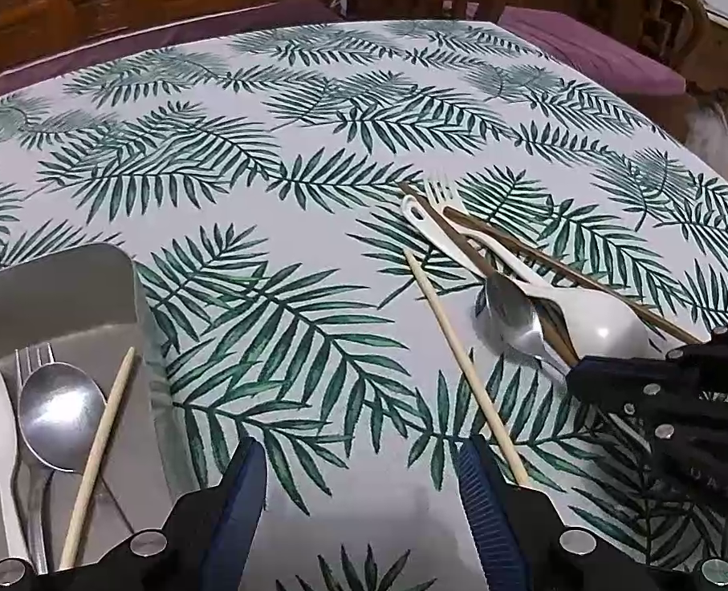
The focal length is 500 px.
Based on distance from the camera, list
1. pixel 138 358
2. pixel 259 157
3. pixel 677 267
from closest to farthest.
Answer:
pixel 138 358
pixel 677 267
pixel 259 157

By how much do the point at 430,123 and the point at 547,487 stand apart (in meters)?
0.320

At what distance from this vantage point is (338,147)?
0.367m

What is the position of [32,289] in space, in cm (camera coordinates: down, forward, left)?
(-0.5, 20.1, 16.0)

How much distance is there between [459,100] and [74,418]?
421 millimetres

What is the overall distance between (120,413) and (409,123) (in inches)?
12.78

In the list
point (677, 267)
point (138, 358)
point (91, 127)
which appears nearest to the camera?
point (138, 358)

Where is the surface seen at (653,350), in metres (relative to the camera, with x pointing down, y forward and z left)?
(0.030, 0.246, -0.166)

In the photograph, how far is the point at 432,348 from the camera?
0.789ft

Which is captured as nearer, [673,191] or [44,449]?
[44,449]

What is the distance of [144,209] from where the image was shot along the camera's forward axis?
1.008 feet

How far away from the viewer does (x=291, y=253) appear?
0.283m

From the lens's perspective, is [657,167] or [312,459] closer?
[312,459]

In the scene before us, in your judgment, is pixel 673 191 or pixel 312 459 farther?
pixel 673 191

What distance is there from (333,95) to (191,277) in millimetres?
259

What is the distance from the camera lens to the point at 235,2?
1051 mm

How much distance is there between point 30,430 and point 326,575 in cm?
14.2

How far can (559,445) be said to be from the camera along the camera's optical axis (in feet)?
0.674

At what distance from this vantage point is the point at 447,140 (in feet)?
1.277

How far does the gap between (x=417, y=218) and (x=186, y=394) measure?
0.171 meters

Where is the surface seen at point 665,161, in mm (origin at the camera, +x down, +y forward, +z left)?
(-140, 419, -303)

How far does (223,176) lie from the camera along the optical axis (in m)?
0.335

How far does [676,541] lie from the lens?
17.1 centimetres
